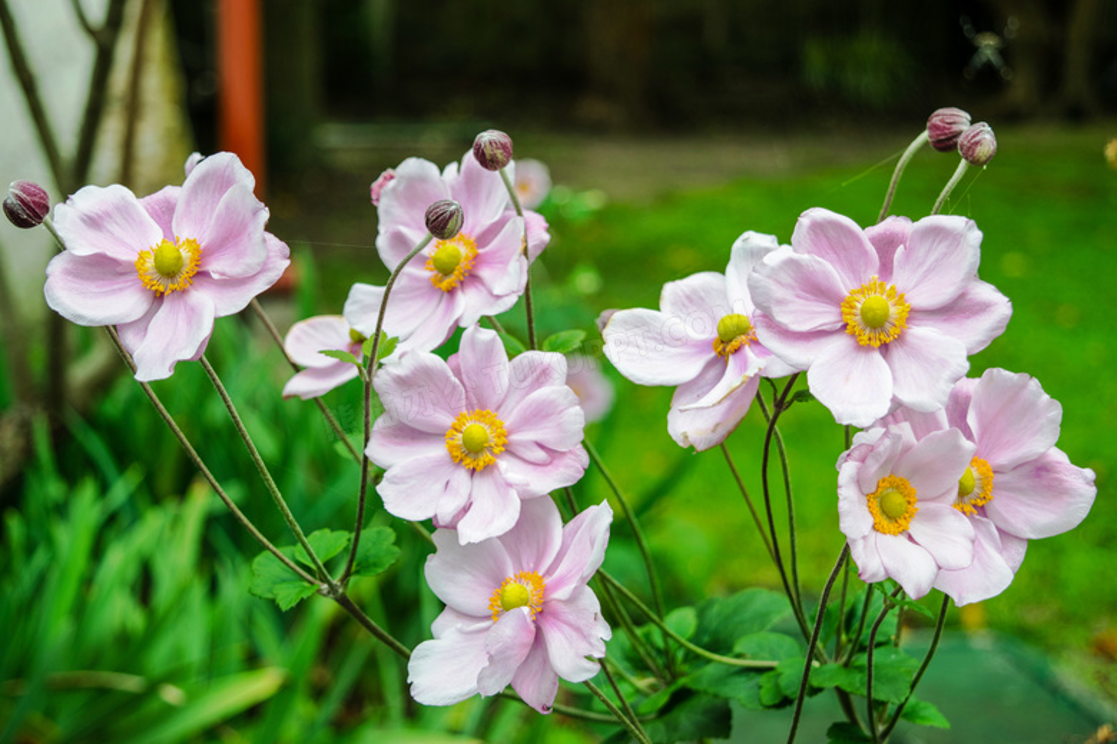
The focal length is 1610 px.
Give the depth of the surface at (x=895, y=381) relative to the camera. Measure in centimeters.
Approx. 41 centimeters
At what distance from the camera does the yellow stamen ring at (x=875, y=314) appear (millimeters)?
Approx. 413 millimeters
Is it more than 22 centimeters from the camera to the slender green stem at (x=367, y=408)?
Yes
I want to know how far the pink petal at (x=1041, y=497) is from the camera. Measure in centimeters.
Approx. 43 centimeters
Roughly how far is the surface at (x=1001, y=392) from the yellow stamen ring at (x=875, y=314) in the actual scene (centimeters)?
Approx. 4 centimeters
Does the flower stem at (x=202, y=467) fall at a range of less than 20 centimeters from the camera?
No
